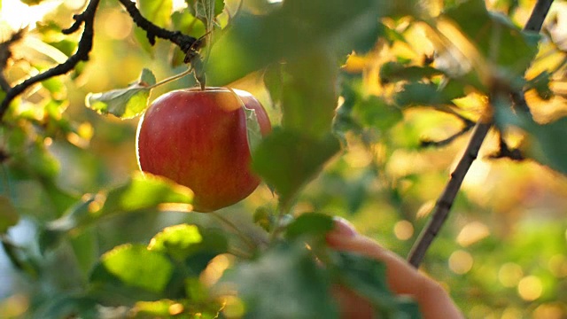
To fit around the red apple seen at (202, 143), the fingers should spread 3 inches.
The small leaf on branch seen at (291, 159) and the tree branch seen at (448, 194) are 13 inches apart.
